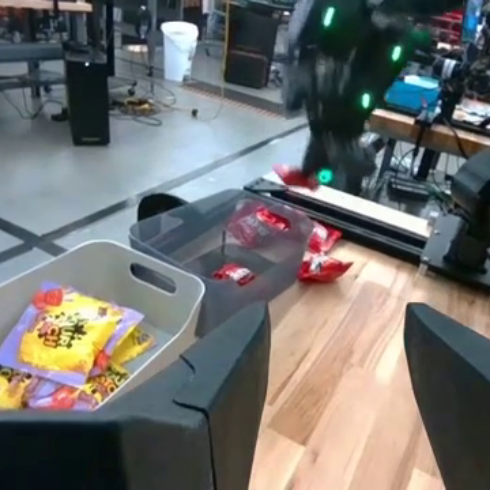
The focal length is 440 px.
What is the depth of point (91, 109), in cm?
311.7
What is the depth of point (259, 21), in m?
5.093
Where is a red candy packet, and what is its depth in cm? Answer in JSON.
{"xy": [321, 270], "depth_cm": 58.2}
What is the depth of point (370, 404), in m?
0.426
